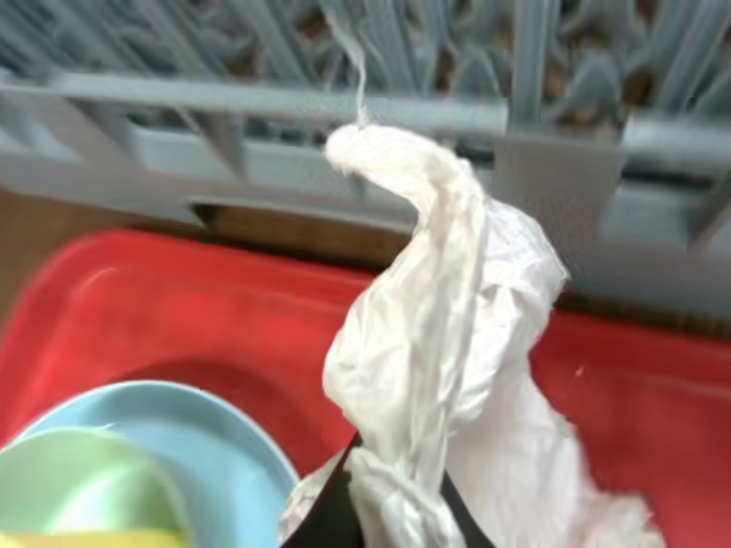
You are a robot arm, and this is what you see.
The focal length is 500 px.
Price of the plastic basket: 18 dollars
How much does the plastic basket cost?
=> The plastic basket costs 18 dollars.
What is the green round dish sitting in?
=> the light blue dish
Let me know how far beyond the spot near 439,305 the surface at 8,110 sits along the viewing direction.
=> 13.3 centimetres
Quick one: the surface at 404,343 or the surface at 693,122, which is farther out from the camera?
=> the surface at 693,122
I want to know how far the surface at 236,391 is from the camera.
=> 23.0 centimetres
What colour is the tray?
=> red
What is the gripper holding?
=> It is holding a crumpled, thin white sheet that looks like plastic or tissue.
